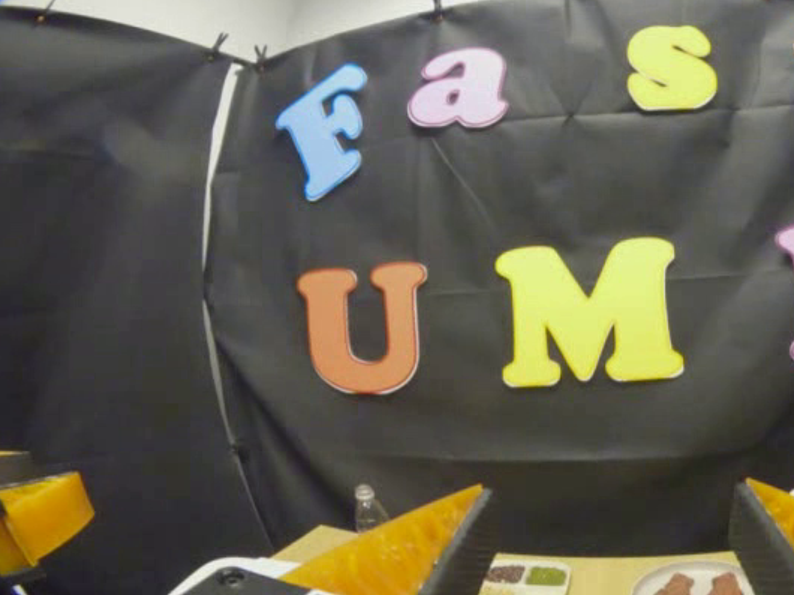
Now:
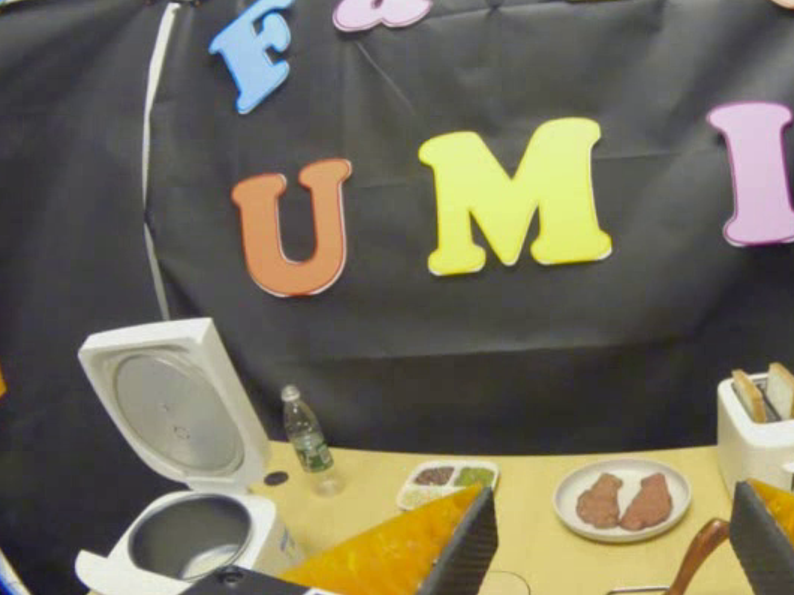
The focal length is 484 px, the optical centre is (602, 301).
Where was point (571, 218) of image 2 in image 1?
[645, 337]
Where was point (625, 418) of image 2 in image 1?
[697, 525]
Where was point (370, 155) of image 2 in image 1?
[446, 261]
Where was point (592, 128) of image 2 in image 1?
[666, 248]
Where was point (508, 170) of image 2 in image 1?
[585, 288]
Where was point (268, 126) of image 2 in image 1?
[338, 218]
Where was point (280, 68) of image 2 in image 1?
[351, 157]
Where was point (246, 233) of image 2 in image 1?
[312, 325]
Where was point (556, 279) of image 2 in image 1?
[629, 394]
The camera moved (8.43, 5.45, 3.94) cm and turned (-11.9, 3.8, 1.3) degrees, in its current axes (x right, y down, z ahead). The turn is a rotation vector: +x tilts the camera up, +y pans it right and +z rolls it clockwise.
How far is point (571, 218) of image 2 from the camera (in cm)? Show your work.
Same point in image 1: (645, 337)
Lens distortion: too large to triangulate
Depth by eye ≈ 91.0 cm
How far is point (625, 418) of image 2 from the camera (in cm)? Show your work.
Same point in image 1: (697, 525)
Lens distortion: too large to triangulate
Depth by eye ≈ 95.0 cm
